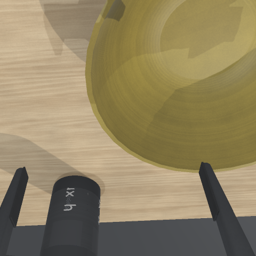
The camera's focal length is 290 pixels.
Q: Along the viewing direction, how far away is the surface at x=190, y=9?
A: The surface at x=190, y=9 sits about 18.2 centimetres away.
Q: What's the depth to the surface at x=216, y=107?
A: It's about 22.2 centimetres away.
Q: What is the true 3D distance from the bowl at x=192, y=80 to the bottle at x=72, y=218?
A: The distance is about 15.6 centimetres.
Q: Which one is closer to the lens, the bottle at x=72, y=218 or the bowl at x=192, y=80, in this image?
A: Pretty sure it's the bowl.
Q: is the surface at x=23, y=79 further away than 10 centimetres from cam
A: Yep.
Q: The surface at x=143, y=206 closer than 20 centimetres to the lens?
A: Nope.
